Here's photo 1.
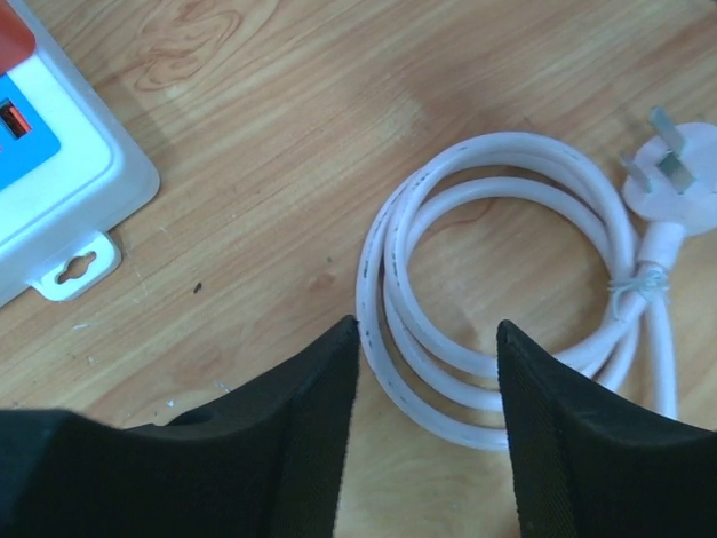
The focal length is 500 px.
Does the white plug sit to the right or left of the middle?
Right
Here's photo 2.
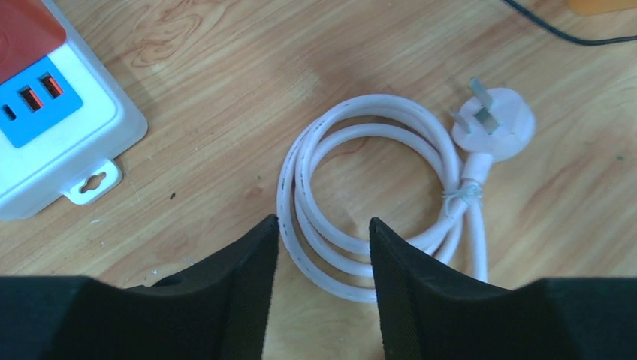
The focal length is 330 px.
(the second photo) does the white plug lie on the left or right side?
Right
